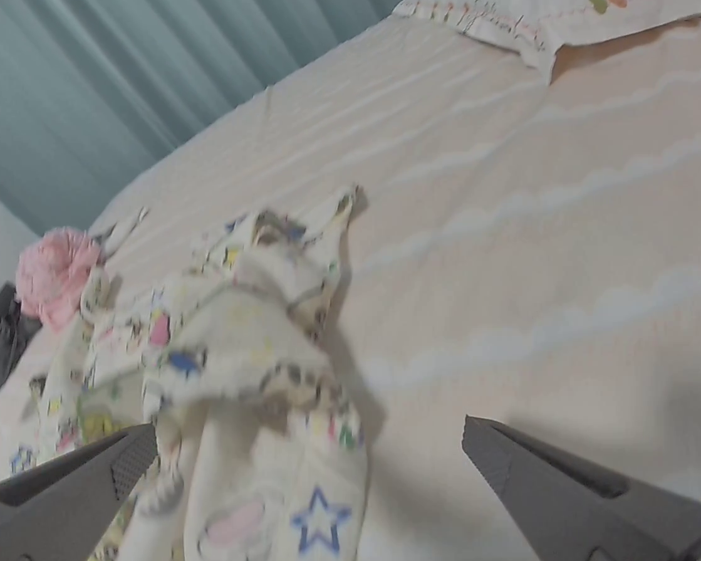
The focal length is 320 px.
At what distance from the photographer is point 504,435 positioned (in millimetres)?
78

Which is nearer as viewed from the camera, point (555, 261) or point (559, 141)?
point (555, 261)

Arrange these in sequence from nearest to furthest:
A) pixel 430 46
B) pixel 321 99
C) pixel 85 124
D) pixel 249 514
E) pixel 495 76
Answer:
pixel 249 514 < pixel 495 76 < pixel 430 46 < pixel 321 99 < pixel 85 124

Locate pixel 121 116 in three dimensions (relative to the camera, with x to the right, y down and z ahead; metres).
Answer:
(-1.146, -0.842, 1.279)

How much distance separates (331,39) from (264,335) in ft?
4.645

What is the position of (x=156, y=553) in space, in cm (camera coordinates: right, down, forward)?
(-9.7, 14.9, 12.4)

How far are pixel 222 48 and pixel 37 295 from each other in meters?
1.232

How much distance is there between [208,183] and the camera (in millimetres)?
518

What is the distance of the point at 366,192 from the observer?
0.255 metres

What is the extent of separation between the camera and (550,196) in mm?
168

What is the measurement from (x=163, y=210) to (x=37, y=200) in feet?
6.980

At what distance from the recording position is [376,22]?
109.7cm

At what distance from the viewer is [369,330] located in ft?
0.555

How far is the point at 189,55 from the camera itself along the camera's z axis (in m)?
1.123

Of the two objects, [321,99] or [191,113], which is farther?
[191,113]

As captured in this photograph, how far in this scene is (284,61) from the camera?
46.75 inches

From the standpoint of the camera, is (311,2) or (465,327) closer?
(465,327)

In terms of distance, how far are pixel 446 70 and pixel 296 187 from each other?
23.7 cm

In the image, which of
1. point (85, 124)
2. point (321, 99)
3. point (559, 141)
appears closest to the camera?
point (559, 141)

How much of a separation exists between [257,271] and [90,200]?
2.224 m

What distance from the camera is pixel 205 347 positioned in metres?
0.137

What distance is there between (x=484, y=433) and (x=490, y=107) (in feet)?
0.872

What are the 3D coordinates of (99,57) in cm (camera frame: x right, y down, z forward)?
(-115.6, -106.0, 104.2)
